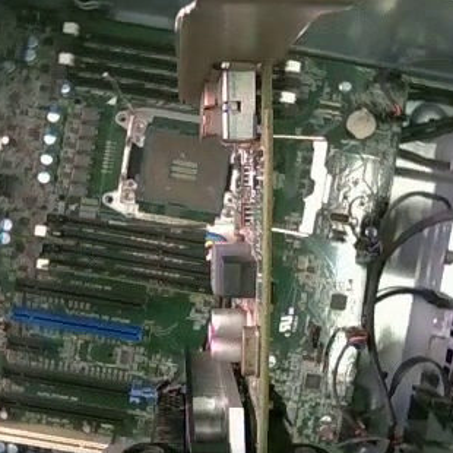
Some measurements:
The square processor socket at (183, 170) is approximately 59 millimeters in width.
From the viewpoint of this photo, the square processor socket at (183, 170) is 392 millimeters away.
